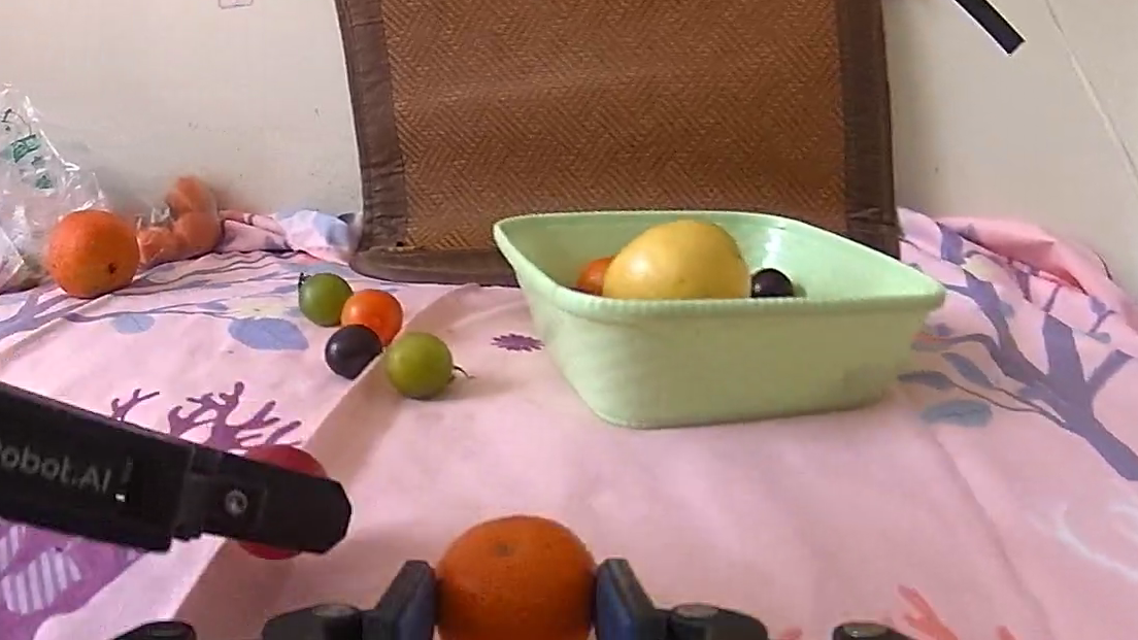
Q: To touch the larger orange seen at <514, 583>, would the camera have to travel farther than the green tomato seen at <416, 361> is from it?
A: No
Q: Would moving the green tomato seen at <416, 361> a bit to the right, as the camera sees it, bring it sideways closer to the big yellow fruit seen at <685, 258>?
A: Yes
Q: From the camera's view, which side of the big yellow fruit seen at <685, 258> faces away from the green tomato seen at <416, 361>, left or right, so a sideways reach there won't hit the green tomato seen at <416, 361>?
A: Right
